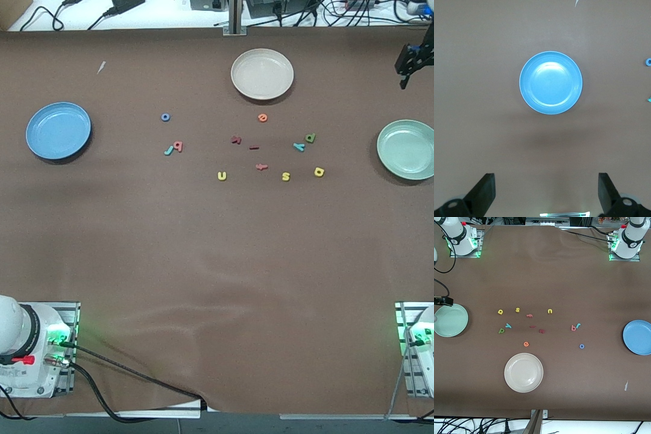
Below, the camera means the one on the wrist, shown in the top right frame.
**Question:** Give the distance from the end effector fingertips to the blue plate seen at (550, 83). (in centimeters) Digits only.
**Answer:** 43

